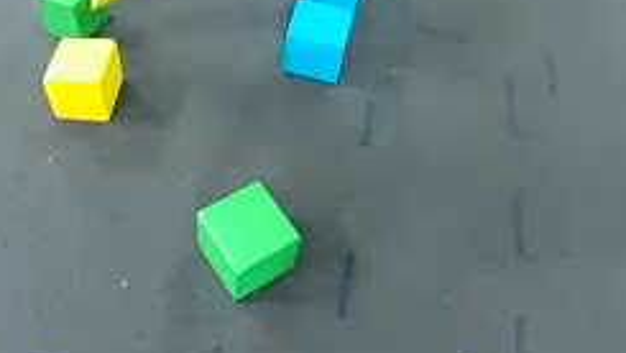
1. If the yellow cube near column 85, row 72 were nudged slightly leftward in the image, would it get farther sideways from the blue cube near column 318, row 34?
yes
2. If the yellow cube near column 85, row 72 slides right in the image, does the sideways gap between it and the green cube near column 249, row 239 get smaller?
yes
3. Taking the top-left corner as the origin, which would have the minimum y pixel coordinate, the green cube near column 249, row 239 or the blue cube near column 318, row 34?
the blue cube
